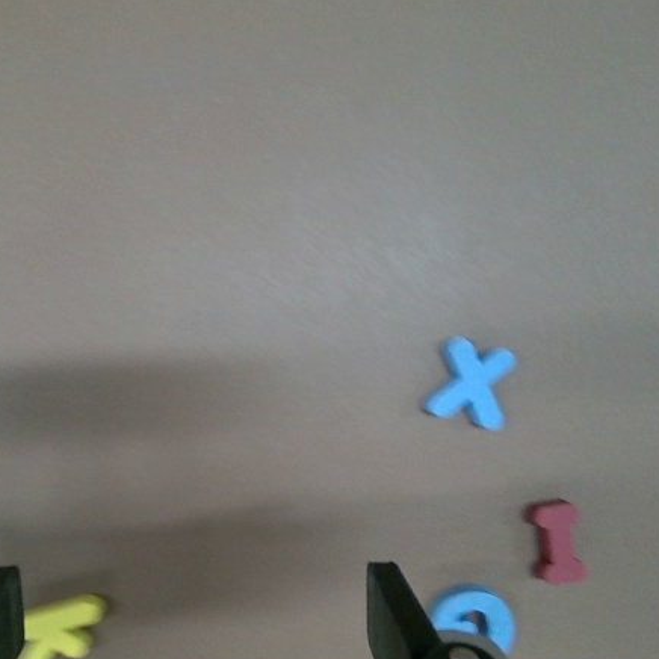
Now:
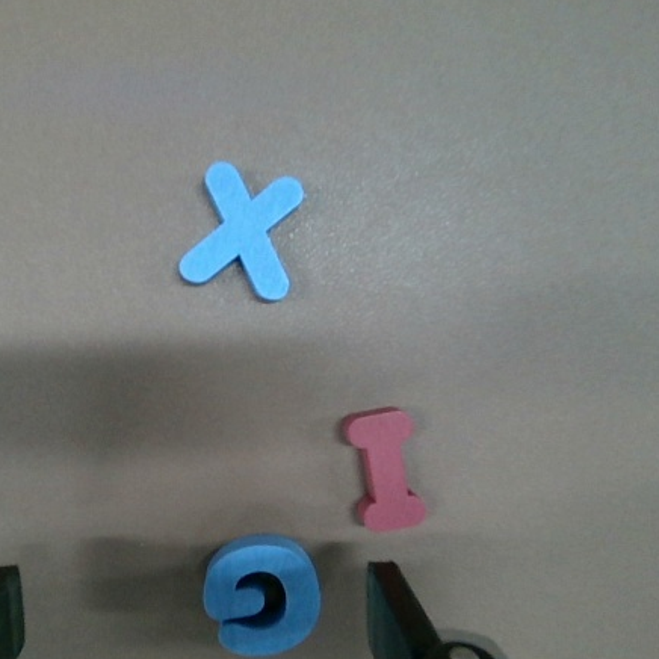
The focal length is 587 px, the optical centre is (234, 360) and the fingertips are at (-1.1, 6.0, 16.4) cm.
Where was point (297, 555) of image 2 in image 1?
[498, 599]
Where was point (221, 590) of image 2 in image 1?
[447, 621]
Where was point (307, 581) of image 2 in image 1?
[504, 617]
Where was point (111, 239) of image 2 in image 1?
[379, 384]
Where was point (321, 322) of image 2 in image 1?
[522, 445]
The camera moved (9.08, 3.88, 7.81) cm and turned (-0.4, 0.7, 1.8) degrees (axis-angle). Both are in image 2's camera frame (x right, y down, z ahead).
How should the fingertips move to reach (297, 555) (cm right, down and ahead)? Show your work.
Match in image 1: (498, 599)
Lens distortion: small
Corrected for the turn = (498, 599) rotated by (0.4, -0.7, -1.8) degrees = (496, 585)
Disparity in x = 496 - 297 = 199 px
Pixels from centre = 496 - 234 = 262 px
Depth = (focal length · move right - pixels from centre · move ahead) / disparity = (587 · 9.08 - 262 · 7.81) / 199 = (5329.96 - 2046.22) / 199 = 3283.74 / 199 = 16.5 cm
Right of the camera = (x - centre x) · depth / focal length = (297 - 234) · 16.5 / 587 = 1.8 cm
Down from the camera = (y - centre y) · depth / focal length = (555 - 360) · 16.5 / 587 = 5.5 cm
Offset = (right, down, depth) - fingertips = (1.8, 5.5, 16.5) - (-1.1, 6.0, 16.4) = (2.9, -0.5, 0.1) cm
Between the fingers? maybe
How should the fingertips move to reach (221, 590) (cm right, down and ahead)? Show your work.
Match in image 1: (447, 621)
Lens distortion: small
Corrected for the turn = (447, 621) rotated by (0.4, -0.7, -1.8) degrees = (446, 608)
Disparity in x = 446 - 221 = 225 px
Pixels from centre = 446 - 234 = 212 px
Depth = (focal length · move right - pixels from centre · move ahead) / disparity = (587 · 9.08 - 212 · 7.81) / 225 = (5329.96 - 1655.72) / 225 = 3674.24 / 225 = 16.3 cm
Right of the camera = (x - centre x) · depth / focal length = (221 - 234) · 16.3 / 587 = -0.4 cm
Down from the camera = (y - centre y) · depth / focal length = (590 - 360) · 16.3 / 587 = 6.4 cm
Offset = (right, down, depth) - fingertips = (-0.4, 6.4, 16.3) - (-1.1, 6.0, 16.4) = (0.7, 0.4, -0.1) cm
Between the fingers? yes
